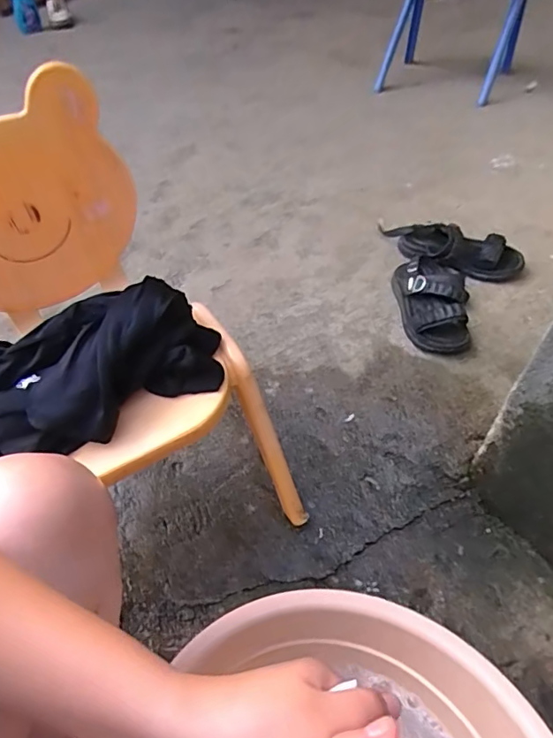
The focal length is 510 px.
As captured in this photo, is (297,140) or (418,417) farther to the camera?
(297,140)

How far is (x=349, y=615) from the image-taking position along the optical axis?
0.591 m

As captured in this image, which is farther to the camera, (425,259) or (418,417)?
(425,259)

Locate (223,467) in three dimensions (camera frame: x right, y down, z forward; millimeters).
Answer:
(-99, 176, 863)

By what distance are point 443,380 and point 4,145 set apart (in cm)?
72.0

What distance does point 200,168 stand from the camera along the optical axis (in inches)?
51.31

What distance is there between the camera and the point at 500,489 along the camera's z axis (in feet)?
2.610

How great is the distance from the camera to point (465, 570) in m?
0.764

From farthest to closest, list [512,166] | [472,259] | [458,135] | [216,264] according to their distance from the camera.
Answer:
[458,135] > [512,166] > [216,264] > [472,259]

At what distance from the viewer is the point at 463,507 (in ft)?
2.661

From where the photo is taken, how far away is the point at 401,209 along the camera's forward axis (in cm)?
118.7

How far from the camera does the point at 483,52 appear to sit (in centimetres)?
182.9

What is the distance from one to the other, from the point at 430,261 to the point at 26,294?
0.713 meters

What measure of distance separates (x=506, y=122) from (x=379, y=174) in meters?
0.430

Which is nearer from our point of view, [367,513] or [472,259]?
[367,513]

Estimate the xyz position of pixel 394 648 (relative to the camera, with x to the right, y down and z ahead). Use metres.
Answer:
(0.132, 0.327, 0.585)

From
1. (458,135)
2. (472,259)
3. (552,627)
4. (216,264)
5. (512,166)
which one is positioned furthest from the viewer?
(458,135)

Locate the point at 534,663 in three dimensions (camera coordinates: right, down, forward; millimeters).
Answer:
(338, 400, 702)

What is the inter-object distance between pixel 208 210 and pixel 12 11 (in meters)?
1.471

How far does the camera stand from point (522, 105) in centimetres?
152.2

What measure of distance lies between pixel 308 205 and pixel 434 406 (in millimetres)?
568

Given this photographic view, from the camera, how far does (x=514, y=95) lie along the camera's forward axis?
157.5 cm

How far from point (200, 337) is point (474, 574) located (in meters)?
0.530
